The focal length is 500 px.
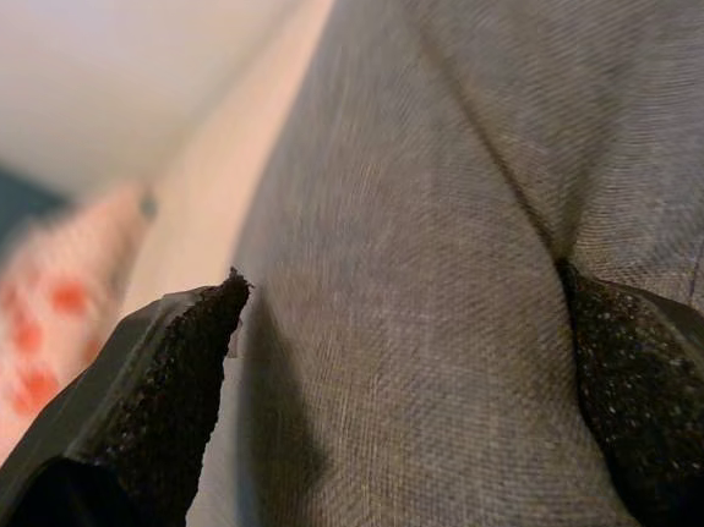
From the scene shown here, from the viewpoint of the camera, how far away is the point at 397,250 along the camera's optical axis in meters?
0.10

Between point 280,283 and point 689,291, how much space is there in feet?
0.26

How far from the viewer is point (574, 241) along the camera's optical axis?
0.317 ft

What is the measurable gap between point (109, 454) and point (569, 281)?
77mm

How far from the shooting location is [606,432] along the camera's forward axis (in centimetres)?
8.0

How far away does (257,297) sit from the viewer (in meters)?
0.12

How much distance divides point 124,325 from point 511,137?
8.0cm

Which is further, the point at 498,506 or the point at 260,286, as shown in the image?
the point at 260,286

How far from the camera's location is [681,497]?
6.7cm

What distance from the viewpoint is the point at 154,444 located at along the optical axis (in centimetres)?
6.9

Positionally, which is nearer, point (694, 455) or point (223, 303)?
point (694, 455)

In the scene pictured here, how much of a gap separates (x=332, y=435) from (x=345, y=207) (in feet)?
0.16

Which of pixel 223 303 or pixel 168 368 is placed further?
pixel 223 303

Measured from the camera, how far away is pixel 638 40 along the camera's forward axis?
96mm

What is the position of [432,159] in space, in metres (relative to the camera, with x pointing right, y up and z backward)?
(0.017, 0.021, -0.103)

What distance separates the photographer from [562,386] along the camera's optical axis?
0.09m

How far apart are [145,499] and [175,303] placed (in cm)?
3.1

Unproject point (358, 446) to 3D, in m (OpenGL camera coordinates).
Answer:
(0.001, -0.031, -0.084)

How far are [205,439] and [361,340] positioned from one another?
3.2cm

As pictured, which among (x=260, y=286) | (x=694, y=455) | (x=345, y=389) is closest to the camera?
(x=694, y=455)

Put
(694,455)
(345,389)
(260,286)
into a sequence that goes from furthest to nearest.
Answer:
(260,286), (345,389), (694,455)

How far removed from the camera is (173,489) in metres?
0.07

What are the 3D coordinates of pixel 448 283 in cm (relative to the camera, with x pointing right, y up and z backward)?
(1.7, -0.3, -8.9)
